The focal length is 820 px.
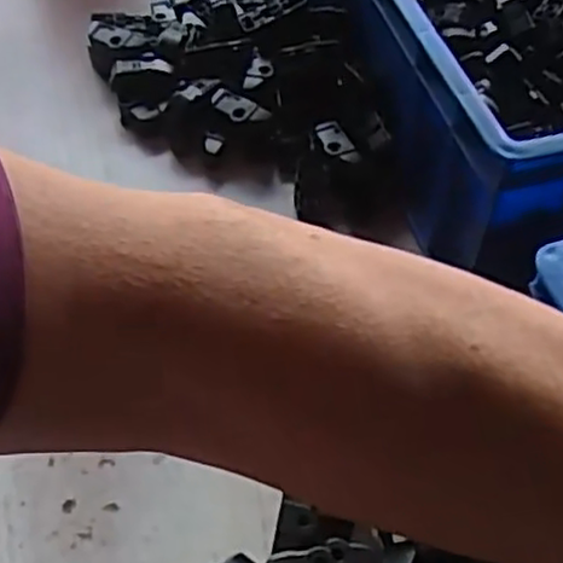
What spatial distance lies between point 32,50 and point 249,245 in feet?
1.46

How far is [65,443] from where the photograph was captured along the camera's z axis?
23.7 centimetres

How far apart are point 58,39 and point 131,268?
434mm

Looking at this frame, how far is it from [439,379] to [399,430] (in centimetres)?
2.0

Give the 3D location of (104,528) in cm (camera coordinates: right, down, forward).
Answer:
(-8.5, 11.7, 38.8)

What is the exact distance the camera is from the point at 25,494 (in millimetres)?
394

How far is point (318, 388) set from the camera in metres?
0.21

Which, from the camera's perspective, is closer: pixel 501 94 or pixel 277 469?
pixel 277 469

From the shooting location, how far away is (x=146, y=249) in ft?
0.67

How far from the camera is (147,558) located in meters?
0.38

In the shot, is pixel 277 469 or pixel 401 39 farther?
pixel 401 39

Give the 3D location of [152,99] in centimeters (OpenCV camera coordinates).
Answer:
(-8.7, -12.2, 53.9)

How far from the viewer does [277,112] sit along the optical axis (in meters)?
0.51

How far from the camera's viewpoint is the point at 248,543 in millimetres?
384

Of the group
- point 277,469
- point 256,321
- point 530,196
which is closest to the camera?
point 256,321

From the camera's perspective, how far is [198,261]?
0.677ft

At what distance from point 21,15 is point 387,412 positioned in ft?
1.60

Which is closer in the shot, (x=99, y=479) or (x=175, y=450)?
(x=175, y=450)

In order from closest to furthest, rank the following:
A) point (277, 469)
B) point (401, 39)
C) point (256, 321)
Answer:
point (256, 321)
point (277, 469)
point (401, 39)

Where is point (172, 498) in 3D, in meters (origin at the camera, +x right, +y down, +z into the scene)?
(-0.054, 0.104, 0.396)

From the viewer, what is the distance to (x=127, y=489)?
0.40 m

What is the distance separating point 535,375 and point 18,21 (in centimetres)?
50.2

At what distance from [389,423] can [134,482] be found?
0.713ft
